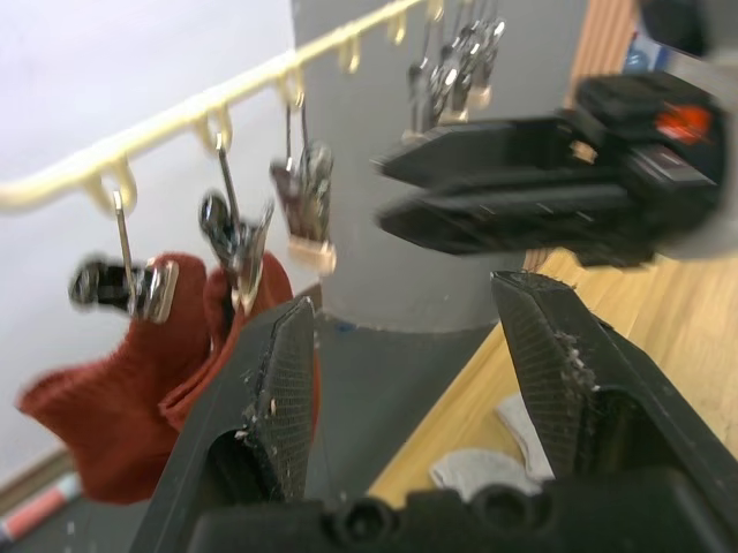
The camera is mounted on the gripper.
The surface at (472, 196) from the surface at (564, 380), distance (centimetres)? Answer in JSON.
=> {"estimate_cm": 7.1}
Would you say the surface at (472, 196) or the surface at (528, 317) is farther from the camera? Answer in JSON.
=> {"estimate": "surface at (472, 196)"}
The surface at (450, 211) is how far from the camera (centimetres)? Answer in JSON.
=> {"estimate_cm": 12.9}
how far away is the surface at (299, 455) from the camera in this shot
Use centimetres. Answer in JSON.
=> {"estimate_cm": 7.9}
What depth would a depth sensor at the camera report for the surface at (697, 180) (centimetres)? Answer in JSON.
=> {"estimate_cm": 12.1}
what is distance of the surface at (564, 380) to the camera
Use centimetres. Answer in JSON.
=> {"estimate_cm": 7.0}
